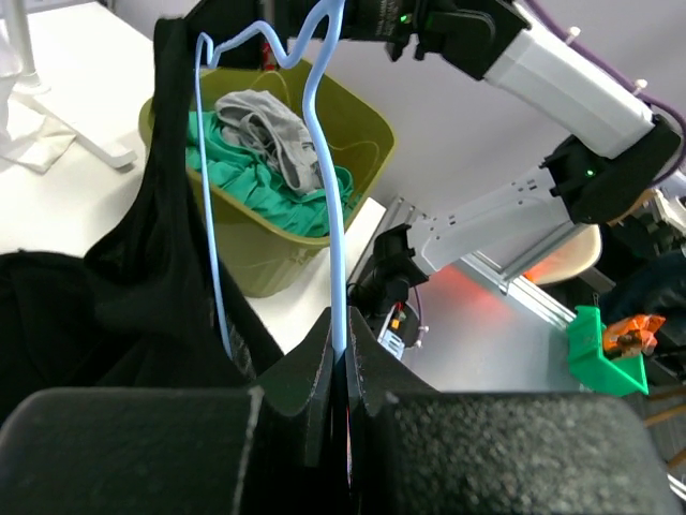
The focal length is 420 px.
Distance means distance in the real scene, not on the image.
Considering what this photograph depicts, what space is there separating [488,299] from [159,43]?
2.399 ft

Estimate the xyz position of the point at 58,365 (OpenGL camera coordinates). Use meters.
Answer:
(-0.293, -0.103, -0.425)

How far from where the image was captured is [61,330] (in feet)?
1.443

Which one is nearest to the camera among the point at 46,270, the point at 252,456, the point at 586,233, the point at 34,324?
the point at 252,456

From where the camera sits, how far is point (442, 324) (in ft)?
2.463

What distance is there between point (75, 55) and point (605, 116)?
80.2 centimetres

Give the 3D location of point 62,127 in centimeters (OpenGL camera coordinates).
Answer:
(-40.5, 19.6, -59.6)

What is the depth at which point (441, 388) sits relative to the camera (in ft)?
2.181

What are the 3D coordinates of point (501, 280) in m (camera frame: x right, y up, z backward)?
(0.334, -0.035, -0.901)

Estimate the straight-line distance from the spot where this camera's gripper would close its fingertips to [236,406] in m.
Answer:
0.117

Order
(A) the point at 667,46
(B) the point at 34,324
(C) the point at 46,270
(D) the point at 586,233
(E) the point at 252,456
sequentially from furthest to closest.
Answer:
(D) the point at 586,233 → (A) the point at 667,46 → (C) the point at 46,270 → (B) the point at 34,324 → (E) the point at 252,456

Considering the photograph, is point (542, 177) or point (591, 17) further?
point (591, 17)

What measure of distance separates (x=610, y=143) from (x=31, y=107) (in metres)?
0.745

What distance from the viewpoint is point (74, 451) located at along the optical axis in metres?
0.031

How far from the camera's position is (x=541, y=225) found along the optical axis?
50.8cm

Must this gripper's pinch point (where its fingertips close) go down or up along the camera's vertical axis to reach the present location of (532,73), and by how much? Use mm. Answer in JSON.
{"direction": "up", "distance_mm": 181}

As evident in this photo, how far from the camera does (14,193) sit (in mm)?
517

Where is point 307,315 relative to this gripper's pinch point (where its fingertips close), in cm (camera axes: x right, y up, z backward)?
(-5.5, -6.0, -47.5)

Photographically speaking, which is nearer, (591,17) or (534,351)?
(591,17)

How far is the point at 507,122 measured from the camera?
2.437ft

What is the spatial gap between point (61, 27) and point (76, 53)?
0.233 ft

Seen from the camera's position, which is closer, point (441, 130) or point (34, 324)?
point (34, 324)

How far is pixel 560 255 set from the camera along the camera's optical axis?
4.202 feet

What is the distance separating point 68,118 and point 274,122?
0.308m

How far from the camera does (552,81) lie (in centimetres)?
36.5

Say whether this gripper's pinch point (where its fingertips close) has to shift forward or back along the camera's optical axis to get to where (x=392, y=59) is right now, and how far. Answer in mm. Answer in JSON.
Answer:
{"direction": "forward", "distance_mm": 227}

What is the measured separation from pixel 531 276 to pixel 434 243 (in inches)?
34.95
